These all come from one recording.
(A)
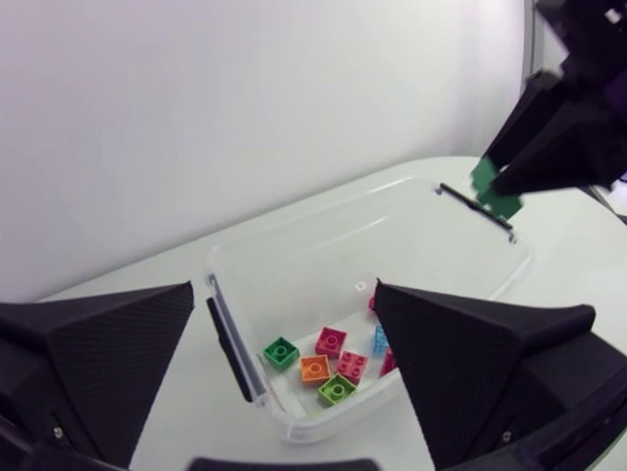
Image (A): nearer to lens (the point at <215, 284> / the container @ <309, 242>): The point at <215, 284>.
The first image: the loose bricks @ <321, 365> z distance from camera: 32.9 cm.
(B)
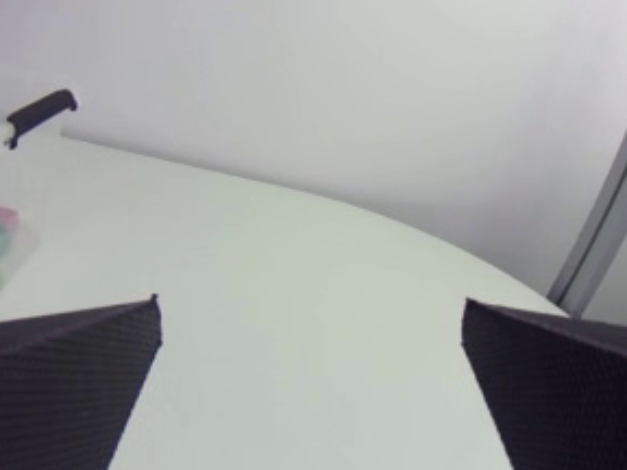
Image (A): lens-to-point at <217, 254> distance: 26.8 cm.
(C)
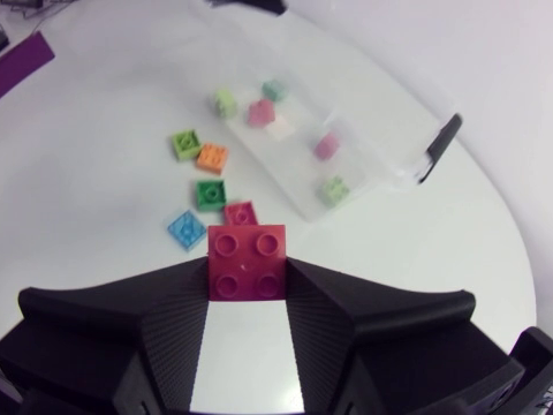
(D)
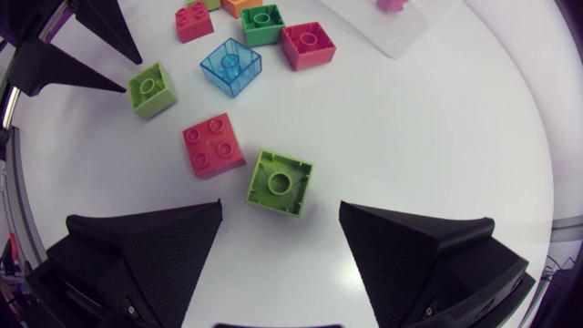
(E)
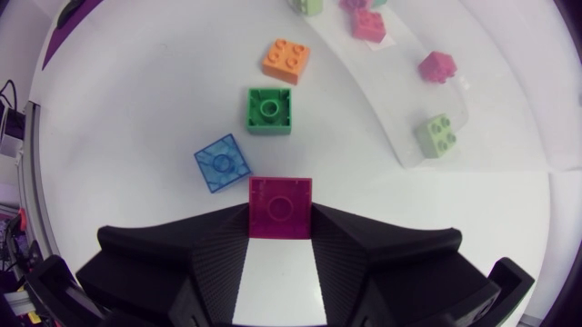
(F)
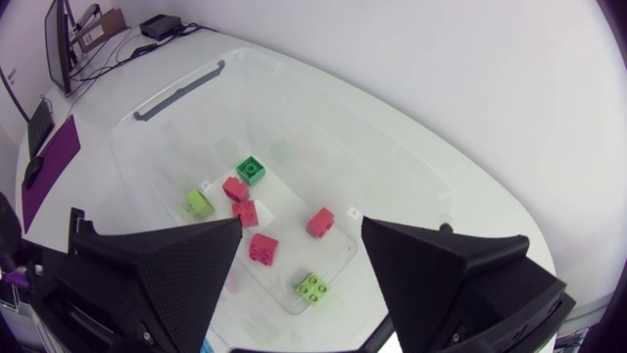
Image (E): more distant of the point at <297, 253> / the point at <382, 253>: The point at <297, 253>.
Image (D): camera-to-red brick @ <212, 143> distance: 12.0 cm.
